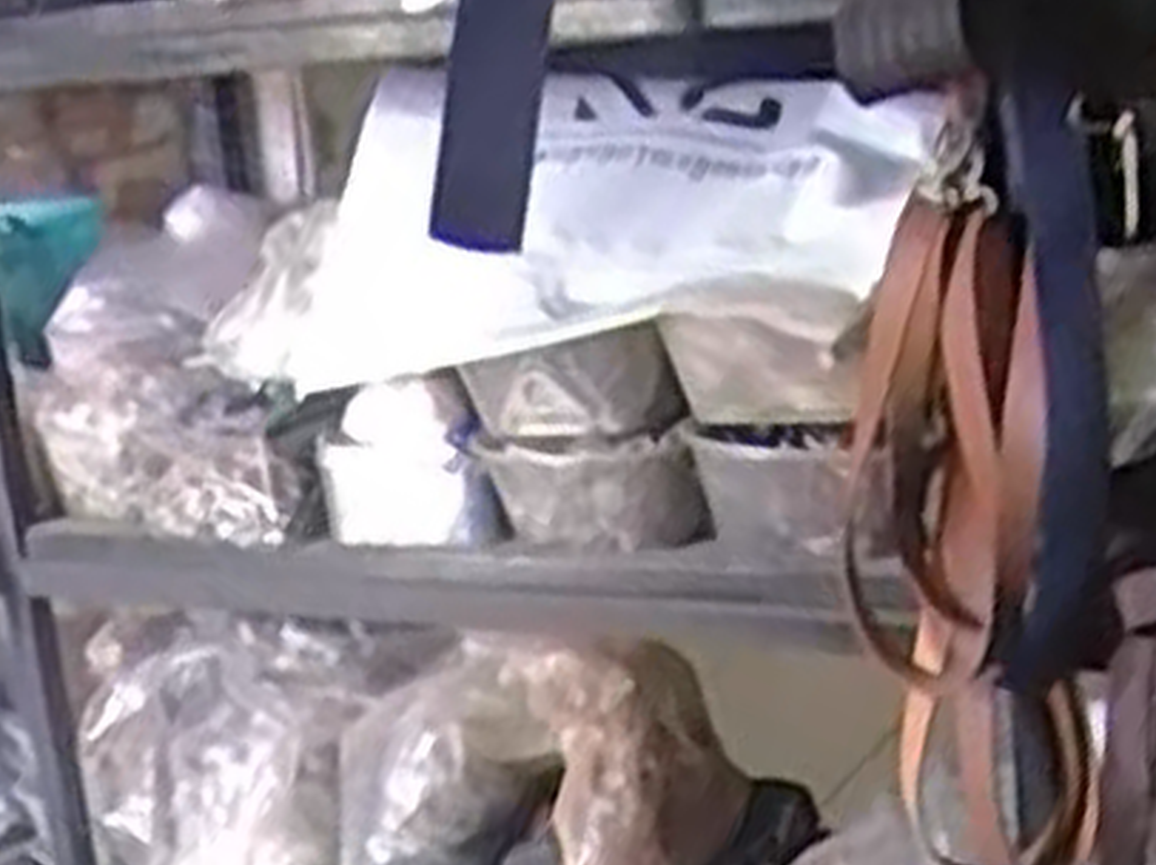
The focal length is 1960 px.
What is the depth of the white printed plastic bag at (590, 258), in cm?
92.6
